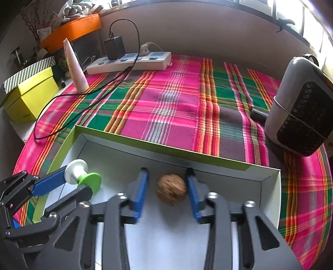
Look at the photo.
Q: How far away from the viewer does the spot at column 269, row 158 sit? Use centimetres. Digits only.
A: 13.0
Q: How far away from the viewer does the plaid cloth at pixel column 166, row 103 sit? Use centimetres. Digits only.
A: 19.5
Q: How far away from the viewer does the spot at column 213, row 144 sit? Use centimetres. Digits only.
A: 14.9
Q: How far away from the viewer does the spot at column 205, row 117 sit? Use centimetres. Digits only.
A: 17.4
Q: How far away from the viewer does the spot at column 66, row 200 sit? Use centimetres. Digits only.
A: 7.2
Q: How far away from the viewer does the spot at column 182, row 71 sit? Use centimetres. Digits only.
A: 25.8
